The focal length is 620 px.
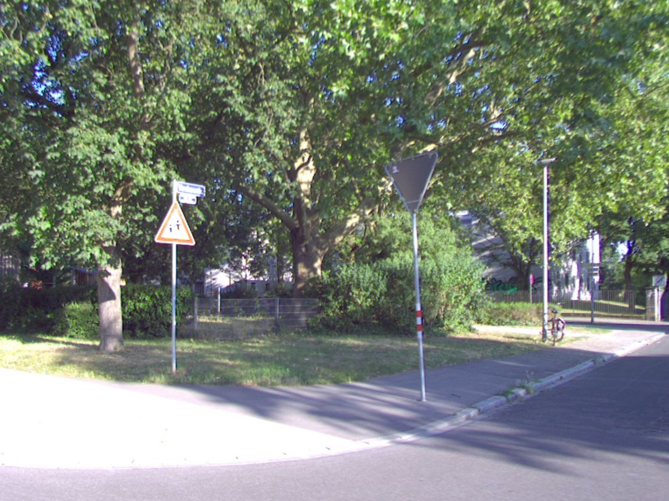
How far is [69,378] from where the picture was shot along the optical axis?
9910 millimetres

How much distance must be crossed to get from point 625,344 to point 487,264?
5.07 m

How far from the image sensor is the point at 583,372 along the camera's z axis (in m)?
13.6

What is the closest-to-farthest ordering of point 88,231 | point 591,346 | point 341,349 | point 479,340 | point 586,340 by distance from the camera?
point 88,231
point 341,349
point 479,340
point 591,346
point 586,340

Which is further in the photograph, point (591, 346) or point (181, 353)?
point (591, 346)

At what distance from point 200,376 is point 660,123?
16.9 metres

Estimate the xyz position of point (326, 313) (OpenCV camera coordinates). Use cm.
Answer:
(-29, 192, 1938)

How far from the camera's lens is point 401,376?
35.9ft

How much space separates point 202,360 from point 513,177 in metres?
23.8

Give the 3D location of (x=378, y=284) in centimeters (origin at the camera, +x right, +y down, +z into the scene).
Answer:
(127, 100, 1878)

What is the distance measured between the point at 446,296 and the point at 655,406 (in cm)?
987

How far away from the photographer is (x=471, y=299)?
64.9 feet

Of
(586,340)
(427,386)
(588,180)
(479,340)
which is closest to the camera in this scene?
(427,386)

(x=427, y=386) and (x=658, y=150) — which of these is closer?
(x=427, y=386)

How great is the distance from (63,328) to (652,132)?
18.0 meters

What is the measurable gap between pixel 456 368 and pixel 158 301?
806cm

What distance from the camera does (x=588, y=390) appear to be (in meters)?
10.6

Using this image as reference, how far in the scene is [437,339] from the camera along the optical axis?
58.6 ft

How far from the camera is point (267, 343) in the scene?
15124 millimetres

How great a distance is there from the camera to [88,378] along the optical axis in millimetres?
10075

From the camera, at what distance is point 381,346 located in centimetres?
1476

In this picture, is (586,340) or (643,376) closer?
(643,376)

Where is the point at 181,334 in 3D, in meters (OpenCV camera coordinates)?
(-4.18, 2.22, 16.38)
